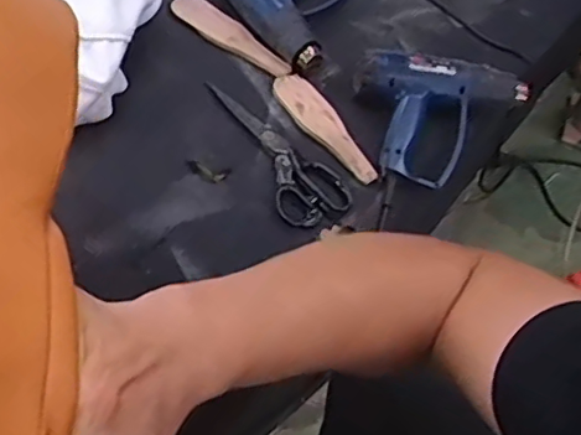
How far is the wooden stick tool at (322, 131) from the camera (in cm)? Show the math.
Edge pixels: (276, 77), (377, 178)
Real size parallel to the image plane ≈ 19.0 cm
Size in the image = √((377 − 276)² + (178 − 77)²) = 143 px
Focal length ≈ 690 px
Depth = focal length × real size / size in the image = 690 × 19.0 / 143 = 91.7 cm
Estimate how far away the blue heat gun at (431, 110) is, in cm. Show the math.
Edge pixels: (354, 91), (530, 91)
Real size parallel to the image plane ≈ 23.4 cm
Size in the image = 530 − 354 = 176 px
Depth = focal length × real size / size in the image = 690 × 23.4 / 176 = 91.7 cm
